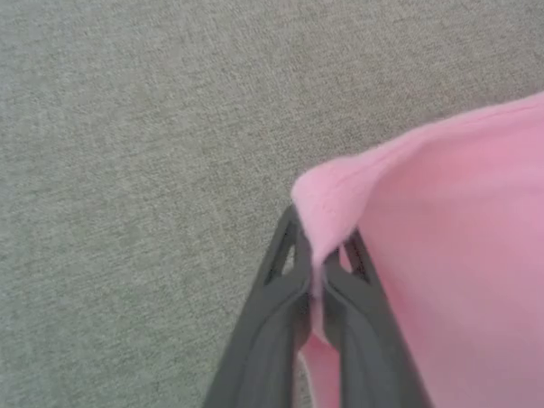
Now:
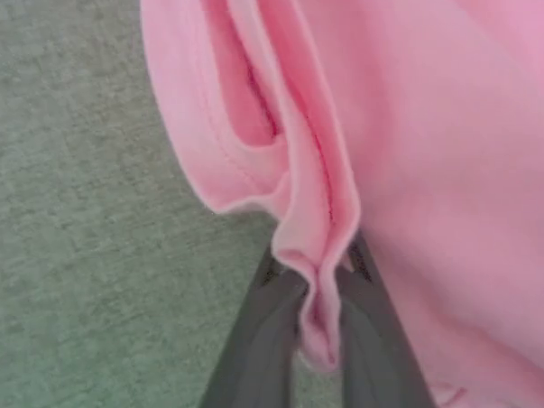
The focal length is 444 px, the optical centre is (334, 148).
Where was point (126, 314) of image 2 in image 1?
[62, 60]
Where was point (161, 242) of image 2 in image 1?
[87, 31]
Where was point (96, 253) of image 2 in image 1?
[52, 35]
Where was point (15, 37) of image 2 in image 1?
out of view
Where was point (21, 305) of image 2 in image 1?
[8, 57]
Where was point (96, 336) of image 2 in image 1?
[43, 68]
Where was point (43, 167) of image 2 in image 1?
[34, 5]
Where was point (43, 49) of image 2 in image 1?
out of view
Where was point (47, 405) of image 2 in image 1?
[9, 98]
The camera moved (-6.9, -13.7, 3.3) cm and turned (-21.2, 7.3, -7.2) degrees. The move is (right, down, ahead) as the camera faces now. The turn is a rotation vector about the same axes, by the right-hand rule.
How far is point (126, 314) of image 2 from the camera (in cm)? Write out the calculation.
Match in image 1: (62, 60)
Lens distortion: small
With the camera's turn undone = (62, 60) rotated by (21.2, -7.3, 7.2) degrees = (-58, -207)
Shift in y = -207 - 314 = -521 px
Pixels from centre = -207 - 148 = -355 px
Depth = (focal length × move down - pixels from centre × move ahead) / shift = (444 × (-13.7) - (-355) × 3.3) / (-521) = (-6082.8 - (-1171.5)) / (-521) = -4911.3 / (-521) = 9.4 cm
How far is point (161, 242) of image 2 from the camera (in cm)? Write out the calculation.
Match in image 1: (87, 31)
Lens distortion: small
With the camera's turn undone = (87, 31) rotated by (21.2, -7.3, 7.2) degrees = (-27, -246)
Shift in y = -246 - 242 = -488 px
Pixels from centre = -246 - 148 = -394 px
Depth = (focal length × move down - pixels from centre × move ahead) / shift = (444 × (-13.7) - (-394) × 3.3) / (-488) = (-6082.8 - (-1300.2)) / (-488) = -4782.6 / (-488) = 9.8 cm
